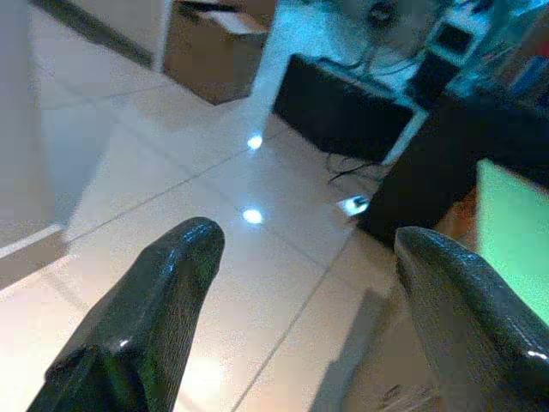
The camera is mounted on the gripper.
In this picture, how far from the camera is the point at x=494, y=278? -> About 70mm
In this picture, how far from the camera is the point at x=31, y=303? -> About 688mm
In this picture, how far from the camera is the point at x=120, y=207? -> About 909mm
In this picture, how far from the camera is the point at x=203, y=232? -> About 93mm
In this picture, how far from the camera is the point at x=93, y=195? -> About 908mm
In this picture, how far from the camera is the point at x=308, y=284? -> About 939mm
